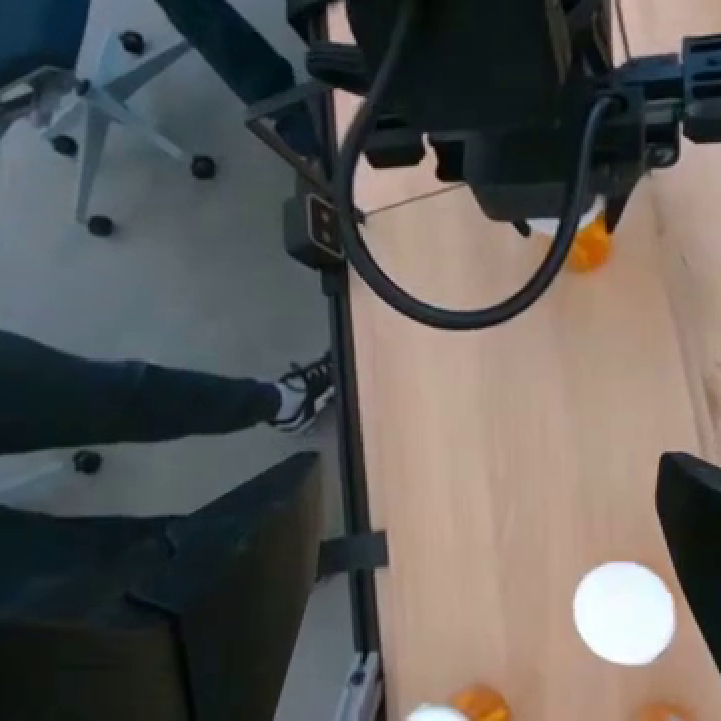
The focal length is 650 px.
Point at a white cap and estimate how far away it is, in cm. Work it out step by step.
Location: (623, 603)
Edge pixels: (623, 561), (623, 663)
Size in the image = 663 - 561 = 102 px
Physical size ≈ 4.4 cm
Distance from the camera = focal length * physical size / size in the image = 650 * 4.4 / 102 = 28.0 cm
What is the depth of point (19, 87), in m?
1.458
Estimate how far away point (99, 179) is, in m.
1.917
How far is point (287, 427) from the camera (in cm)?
142.6
